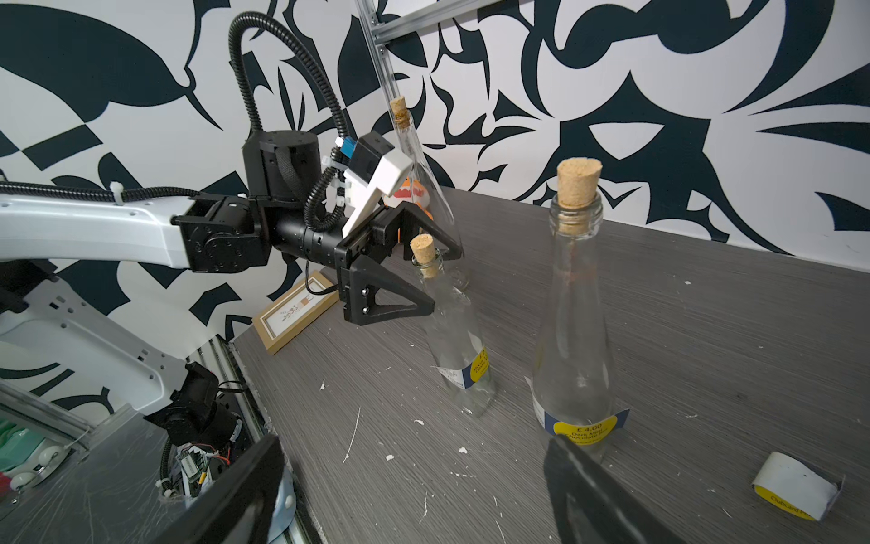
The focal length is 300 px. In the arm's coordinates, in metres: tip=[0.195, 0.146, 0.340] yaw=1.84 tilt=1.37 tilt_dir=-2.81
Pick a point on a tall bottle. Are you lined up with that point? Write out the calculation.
Tall bottle: pixel (572, 306)
Going straight down, the gripper lands: below the image
Error right in the image ≈ 0.084 m
Error up in the image ≈ 0.108 m
Image right, in the arm's axes = (cos(yaw), sin(yaw)) = (cos(1.84), sin(1.84)) = (-0.266, 0.964)
Image up, in the arm's axes = (-sin(yaw), cos(yaw)) = (-0.964, -0.266)
Move = error right × image right + error up × image up = 0.084 × (-0.266, 0.964) + 0.108 × (-0.964, -0.266) = (-0.126, 0.052) m
Goal = tip + move = (0.195, 0.146) + (-0.126, 0.052) = (0.069, 0.198) m
Length of the move = √((-0.126)² + 0.052²) = 0.136 m
Lined up (within 0.02 m)? 0.136 ≥ 0.02, so no
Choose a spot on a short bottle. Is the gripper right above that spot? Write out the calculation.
Short bottle: pixel (455, 329)
Going straight down, the gripper lands: below the image
Error right in the image ≈ -0.013 m
Error up in the image ≈ 0.179 m
Image right, in the arm's axes = (cos(yaw), sin(yaw)) = (cos(1.84), sin(1.84)) = (-0.266, 0.964)
Image up, in the arm's axes = (-sin(yaw), cos(yaw)) = (-0.964, -0.266)
Move = error right × image right + error up × image up = -0.013 × (-0.266, 0.964) + 0.179 × (-0.964, -0.266) = (-0.169, -0.060) m
Goal = tip + move = (0.195, 0.146) + (-0.169, -0.060) = (0.026, 0.086) m
Length of the move = √((-0.169)² + (-0.060)²) = 0.179 m
Lined up (within 0.02 m)? 0.179 ≥ 0.02, so no
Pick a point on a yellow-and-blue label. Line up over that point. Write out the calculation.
Yellow-and-blue label: pixel (472, 372)
Going straight down, the gripper lands: below the image
Error right in the image ≈ -0.010 m
Error up in the image ≈ 0.175 m
Image right, in the arm's axes = (cos(yaw), sin(yaw)) = (cos(1.84), sin(1.84)) = (-0.266, 0.964)
Image up, in the arm's axes = (-sin(yaw), cos(yaw)) = (-0.964, -0.266)
Move = error right × image right + error up × image up = -0.010 × (-0.266, 0.964) + 0.175 × (-0.964, -0.266) = (-0.166, -0.056) m
Goal = tip + move = (0.195, 0.146) + (-0.166, -0.056) = (0.029, 0.090) m
Length of the move = √((-0.166)² + (-0.056)²) = 0.175 m
Lined up already (within 0.02 m)? 0.175 ≥ 0.02, so no
